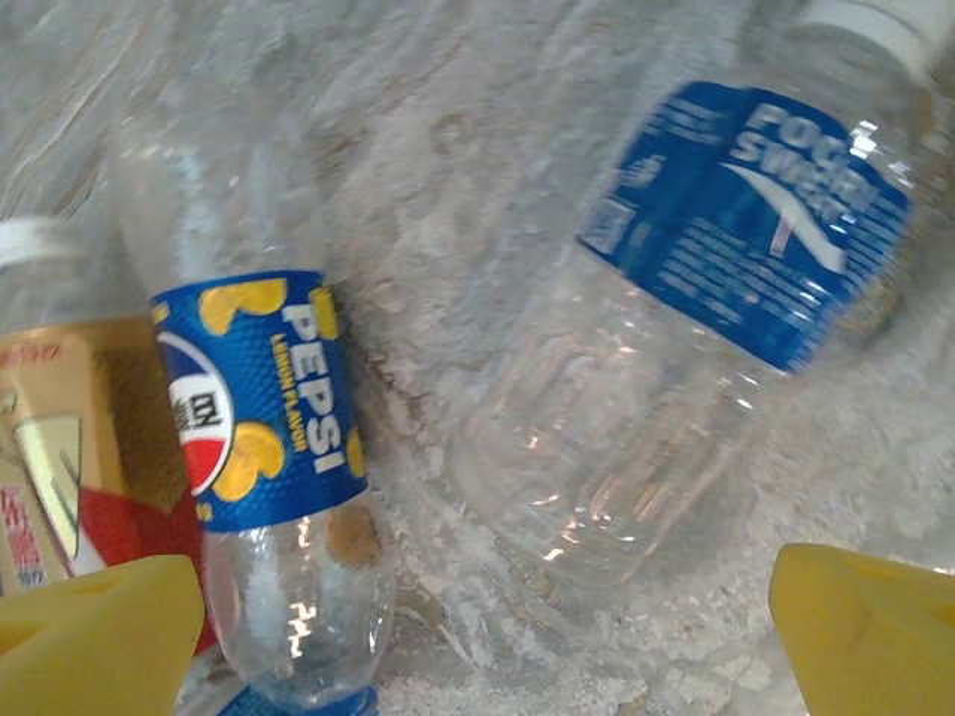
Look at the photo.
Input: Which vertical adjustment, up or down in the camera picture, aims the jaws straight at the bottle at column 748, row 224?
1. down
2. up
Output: 2
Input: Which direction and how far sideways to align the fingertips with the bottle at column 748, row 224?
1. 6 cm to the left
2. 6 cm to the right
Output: 2
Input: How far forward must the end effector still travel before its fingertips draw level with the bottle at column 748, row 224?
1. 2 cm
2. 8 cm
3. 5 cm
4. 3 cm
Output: 3
